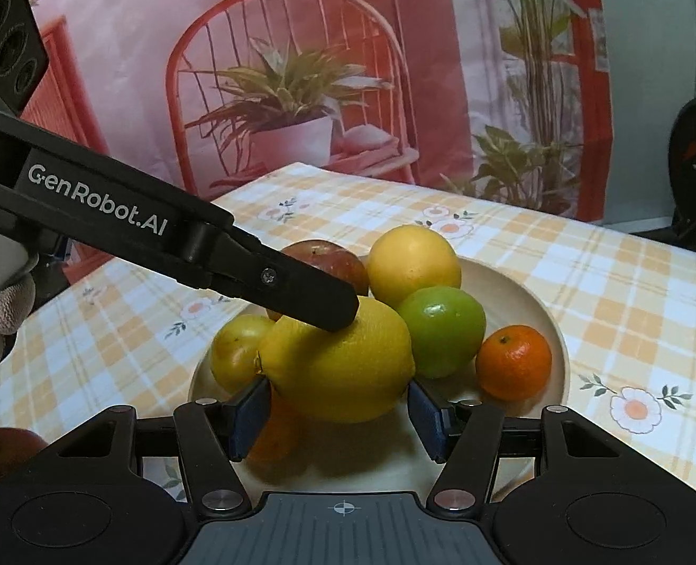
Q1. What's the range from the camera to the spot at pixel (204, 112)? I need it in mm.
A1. I'd say 585 millimetres.

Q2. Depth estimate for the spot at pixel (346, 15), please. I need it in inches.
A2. Around 21.4 inches.

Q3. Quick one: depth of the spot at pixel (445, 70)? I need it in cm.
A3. Somewhere near 62.5 centimetres.

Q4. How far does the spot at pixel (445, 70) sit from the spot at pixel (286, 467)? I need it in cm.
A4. The distance is about 68.5 centimetres.

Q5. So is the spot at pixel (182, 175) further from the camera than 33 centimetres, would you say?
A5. yes

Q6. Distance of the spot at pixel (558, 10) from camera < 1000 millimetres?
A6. yes

